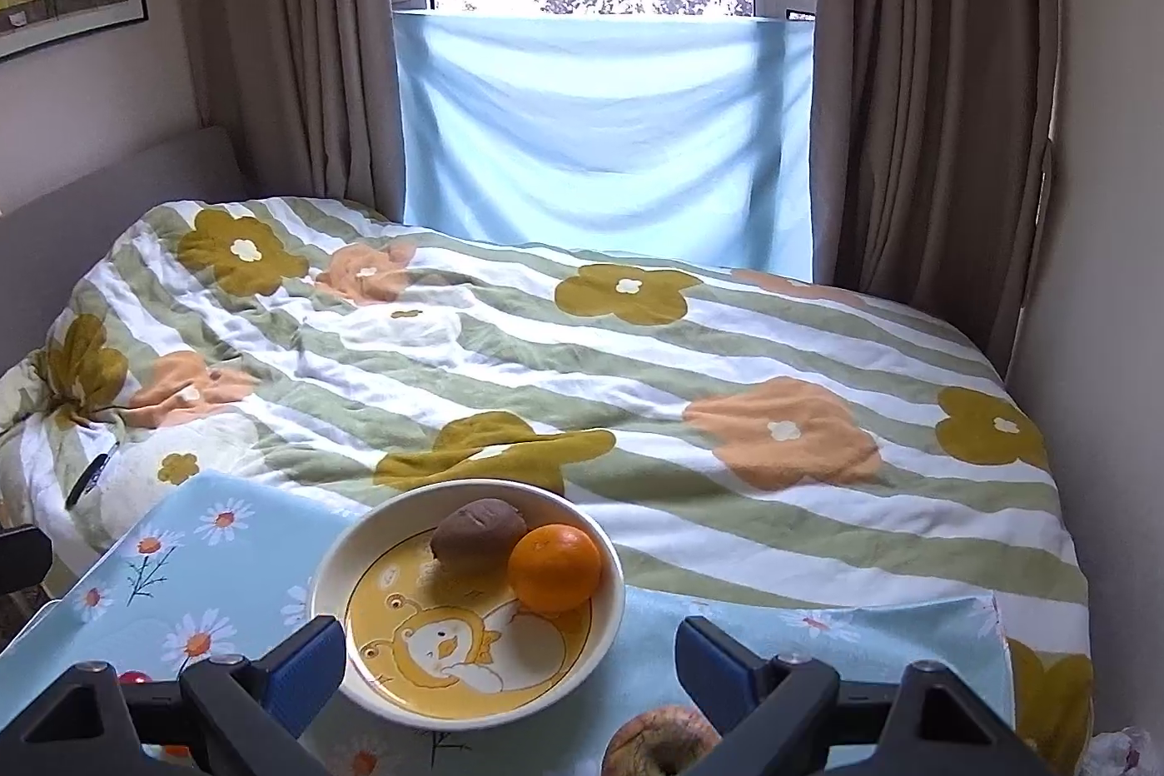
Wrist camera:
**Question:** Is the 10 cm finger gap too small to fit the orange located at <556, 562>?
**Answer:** No.

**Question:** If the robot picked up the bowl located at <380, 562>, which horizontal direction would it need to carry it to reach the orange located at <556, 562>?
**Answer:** right

